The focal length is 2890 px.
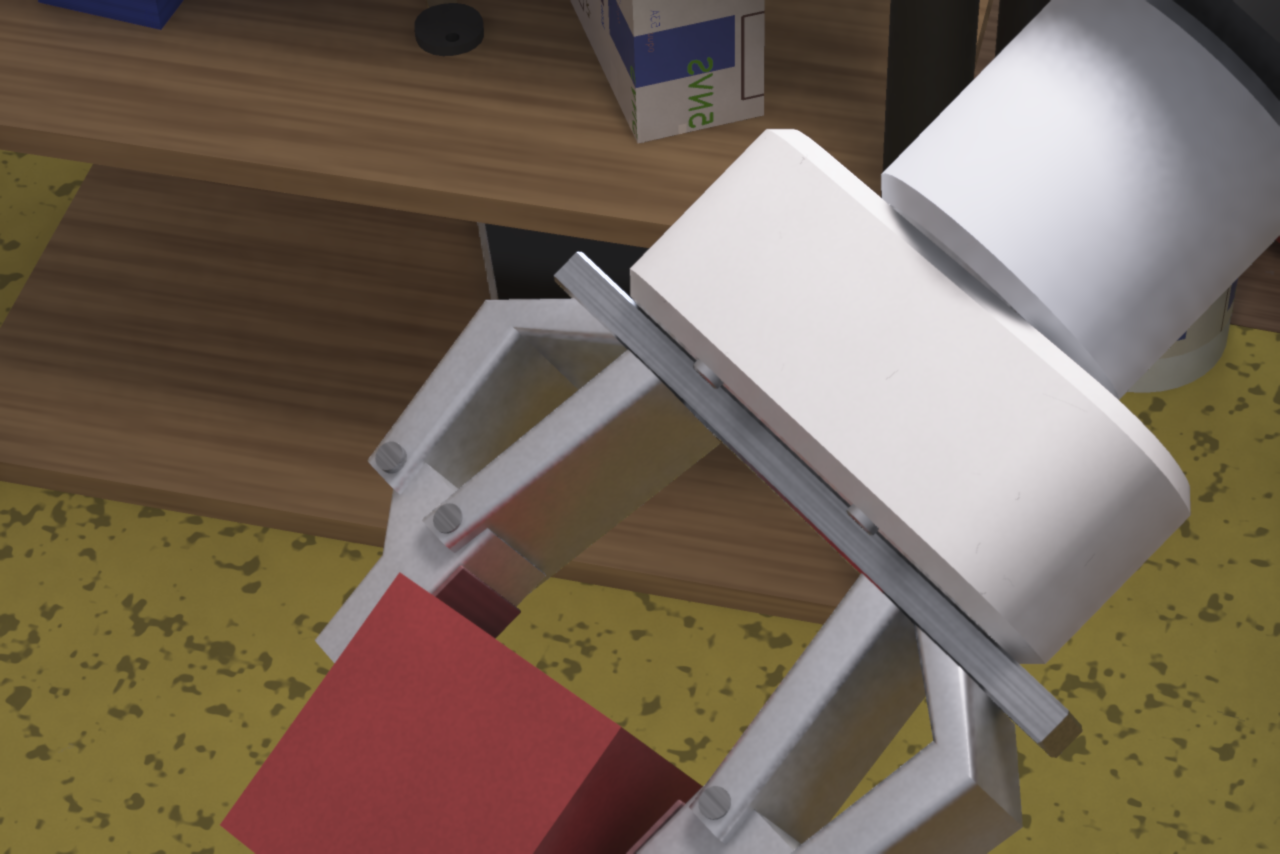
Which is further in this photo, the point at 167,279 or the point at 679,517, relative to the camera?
the point at 167,279

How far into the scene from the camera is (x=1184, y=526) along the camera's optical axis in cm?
87.7

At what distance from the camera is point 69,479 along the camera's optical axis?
0.893 meters

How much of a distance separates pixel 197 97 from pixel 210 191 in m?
0.188

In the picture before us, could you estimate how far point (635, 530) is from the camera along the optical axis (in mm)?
869

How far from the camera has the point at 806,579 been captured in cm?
85.4

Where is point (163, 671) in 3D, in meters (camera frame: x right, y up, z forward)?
(-0.140, -0.072, 0.849)

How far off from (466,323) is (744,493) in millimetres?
116

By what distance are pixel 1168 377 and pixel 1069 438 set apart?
541mm

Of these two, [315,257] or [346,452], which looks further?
[315,257]

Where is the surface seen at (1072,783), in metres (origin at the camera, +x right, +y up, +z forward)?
(0.122, -0.100, 0.812)

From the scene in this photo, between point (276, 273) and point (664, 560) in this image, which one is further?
point (276, 273)

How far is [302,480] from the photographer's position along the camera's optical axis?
0.886 metres

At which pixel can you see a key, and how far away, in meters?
(448, 28), 0.805 meters

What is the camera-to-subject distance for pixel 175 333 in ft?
3.058

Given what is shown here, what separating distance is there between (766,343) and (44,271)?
0.590 metres

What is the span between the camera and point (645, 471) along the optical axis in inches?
16.95

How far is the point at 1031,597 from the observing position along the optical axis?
1.260ft
